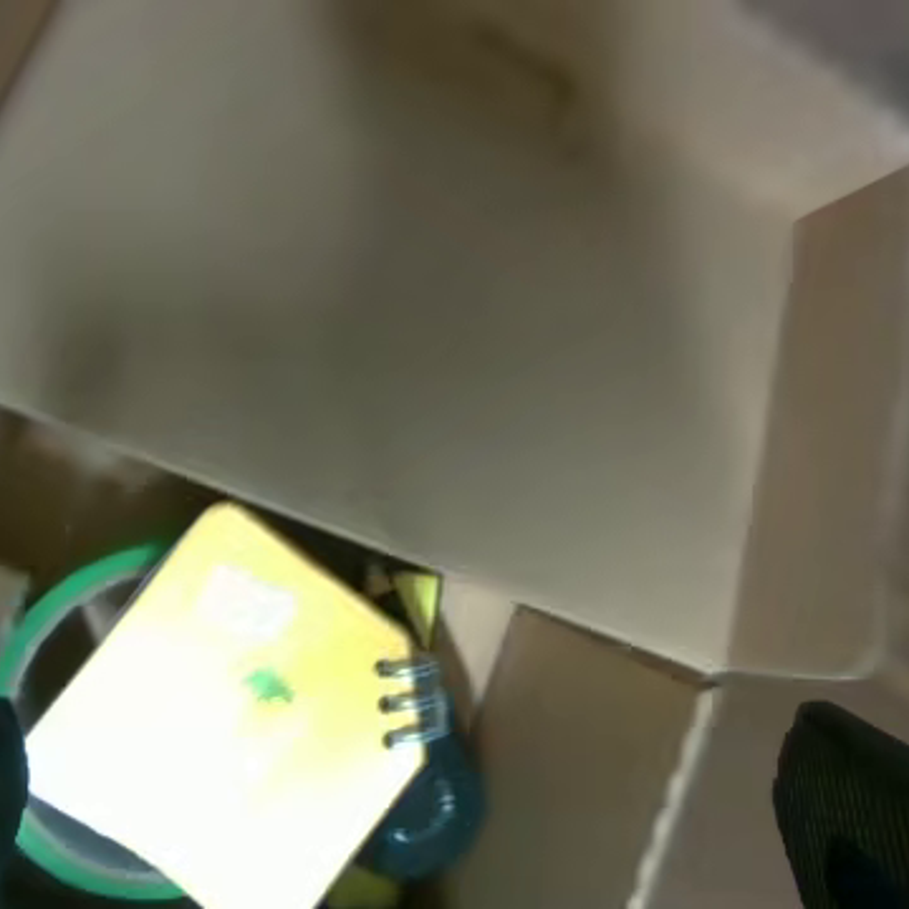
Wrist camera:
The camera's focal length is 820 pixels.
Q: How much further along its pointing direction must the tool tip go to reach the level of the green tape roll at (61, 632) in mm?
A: Approximately 88mm
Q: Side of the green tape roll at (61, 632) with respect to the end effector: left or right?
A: Left
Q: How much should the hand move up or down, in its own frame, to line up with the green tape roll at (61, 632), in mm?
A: Down: 53mm
